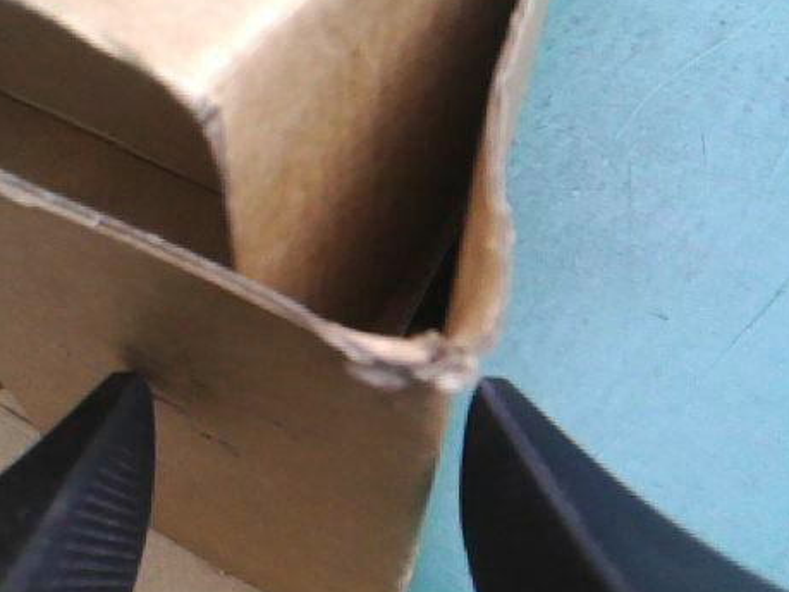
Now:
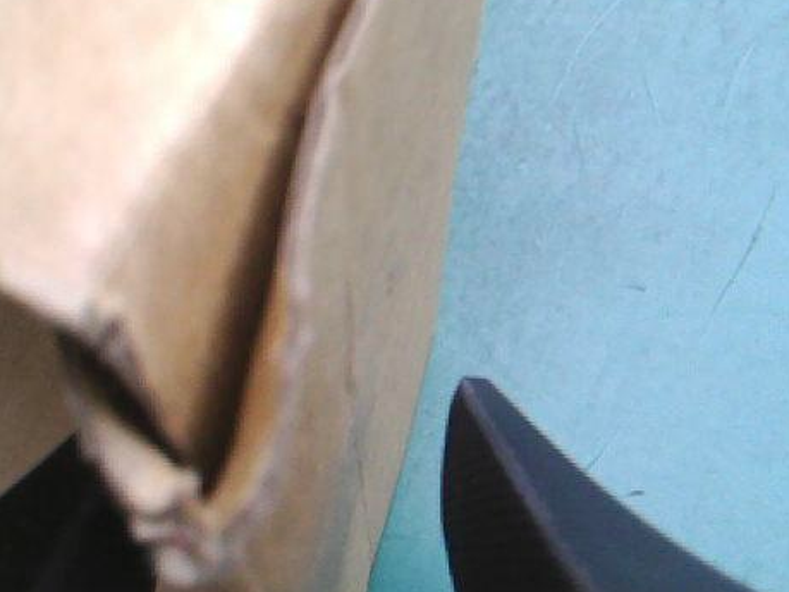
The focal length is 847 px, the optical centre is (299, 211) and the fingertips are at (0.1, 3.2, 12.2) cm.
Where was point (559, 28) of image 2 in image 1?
[631, 79]
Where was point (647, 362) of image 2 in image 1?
[657, 382]
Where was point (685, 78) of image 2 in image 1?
[740, 140]
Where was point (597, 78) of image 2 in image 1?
[658, 127]
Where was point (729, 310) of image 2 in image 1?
[743, 351]
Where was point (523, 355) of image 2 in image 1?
[545, 356]
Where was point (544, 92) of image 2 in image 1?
[606, 132]
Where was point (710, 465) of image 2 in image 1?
[699, 482]
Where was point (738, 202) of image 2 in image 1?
[769, 257]
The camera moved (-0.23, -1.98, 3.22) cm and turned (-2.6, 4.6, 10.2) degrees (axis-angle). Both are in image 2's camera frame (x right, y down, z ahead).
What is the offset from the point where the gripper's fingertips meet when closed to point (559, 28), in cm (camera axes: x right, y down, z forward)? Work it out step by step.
Match in image 1: (631, 79)
Lens distortion: small
Corrected for the turn = (631, 79) rotated by (2.6, -4.6, -10.2) degrees = (527, -6)
Shift in y = -6 - 28 = -34 px
Pixels from centre = -6 - 211 = -217 px
Depth = (focal length * move down - pixels from centre * move ahead) / shift = (847 * (-1.98) - (-217) * 3.22) / (-34) = (-1677.06 - (-698.74)) / (-34) = -978.32 / (-34) = 28.8 cm
Right of the camera = (x - centre x) * depth / focal length = (559 - 299) * 28.8 / 847 = 8.8 cm
Down from the camera = (y - centre y) * depth / focal length = (28 - 211) * 28.8 / 847 = -6.2 cm
From the fingertips = (right, down, depth) - fingertips = (8.8, -6.2, 28.8) - (0.1, 3.2, 12.2) = (8.7, -9.4, 16.6) cm
Between the fingers? no
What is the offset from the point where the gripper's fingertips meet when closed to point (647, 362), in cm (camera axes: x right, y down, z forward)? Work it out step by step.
Match in image 1: (657, 382)
Lens distortion: small
Corrected for the turn = (657, 382) rotated by (2.6, -4.6, -10.2) degrees = (598, 280)
Shift in y = 280 - 362 = -82 px
Pixels from centre = 280 - 211 = 69 px
Depth = (focal length * move down - pixels from centre * move ahead) / shift = (847 * (-1.98) - 69 * 3.22) / (-82) = (-1677.06 - 222.18) / (-82) = -1899.24 / (-82) = 23.2 cm
Right of the camera = (x - centre x) * depth / focal length = (647 - 299) * 23.2 / 847 = 9.5 cm
Down from the camera = (y - centre y) * depth / focal length = (362 - 211) * 23.2 / 847 = 4.1 cm
From the fingertips = (right, down, depth) - fingertips = (9.5, 4.1, 23.2) - (0.1, 3.2, 12.2) = (9.4, 0.9, 11.0) cm
Between the fingers? no
